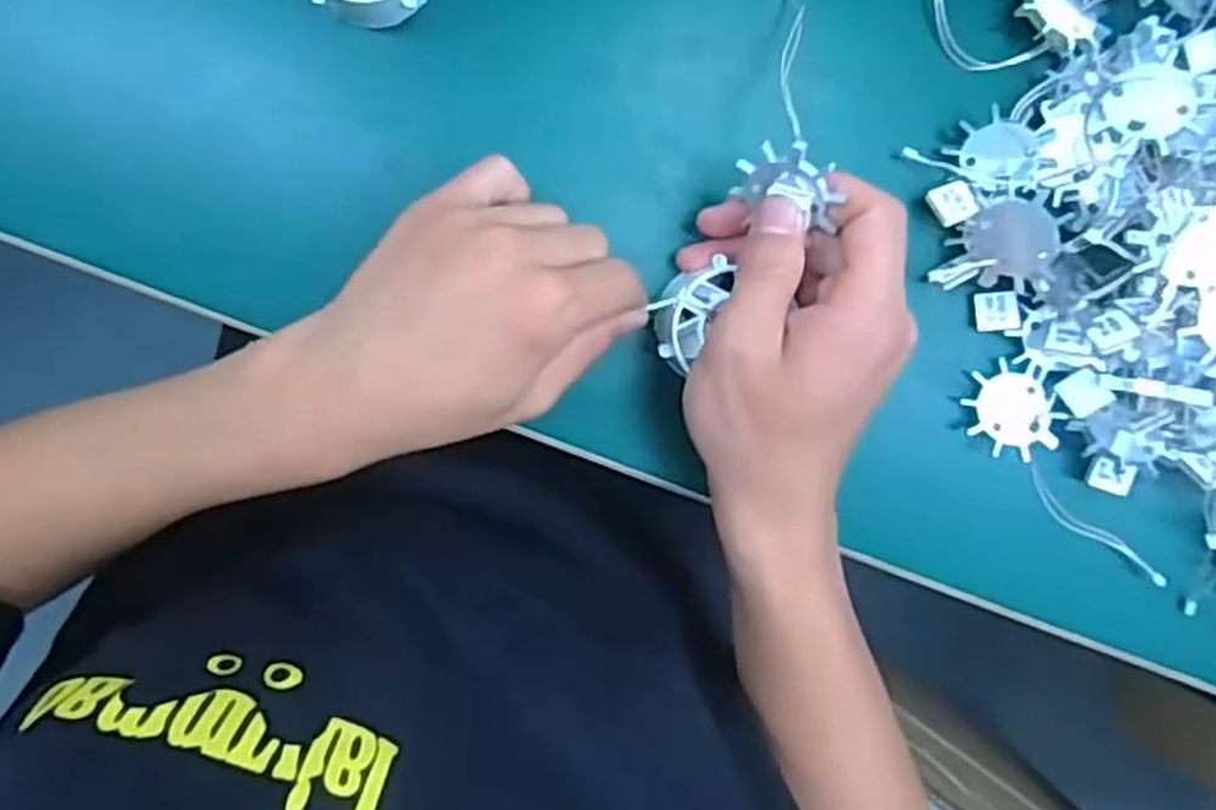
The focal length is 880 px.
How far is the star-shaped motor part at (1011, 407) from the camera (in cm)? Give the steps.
Endpoints: (962, 407), (1053, 407)
True size ~ 3.8 cm
Size in pixels = 1053 - 962 = 91 px
Depth = focal length * true size / size in pixels = 880 * 3.8 / 91 = 36.7 cm
